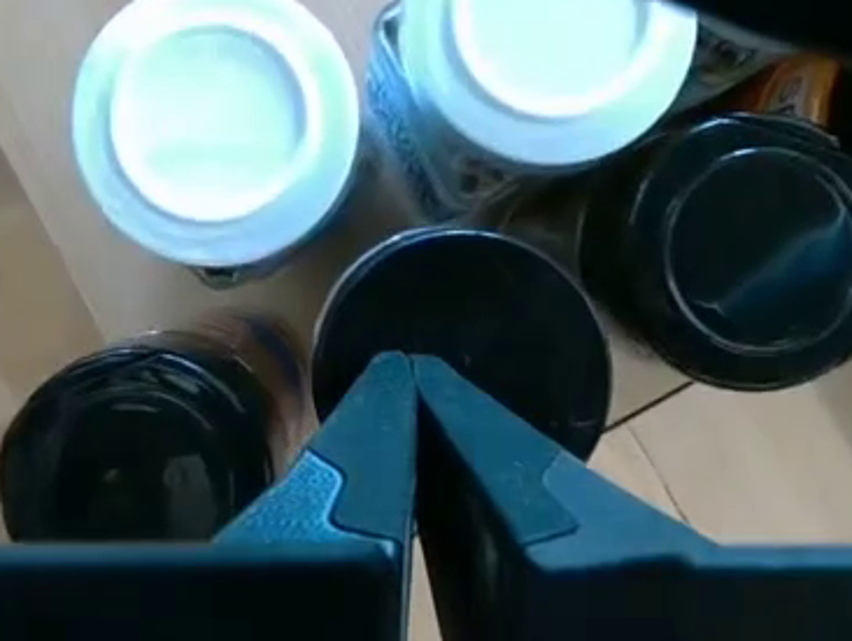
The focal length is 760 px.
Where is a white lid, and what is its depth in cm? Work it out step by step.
Position in the image: (215, 94)
Endpoints: (73, 122), (357, 122)
Size in the image = 357 − 73 = 284 px
Physical size ≈ 4.3 cm
Depth = focal length × physical size / size in the image = 760 × 4.3 / 284 = 11.5 cm
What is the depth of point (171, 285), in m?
0.221
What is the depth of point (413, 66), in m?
0.117
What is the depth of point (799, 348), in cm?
11.4
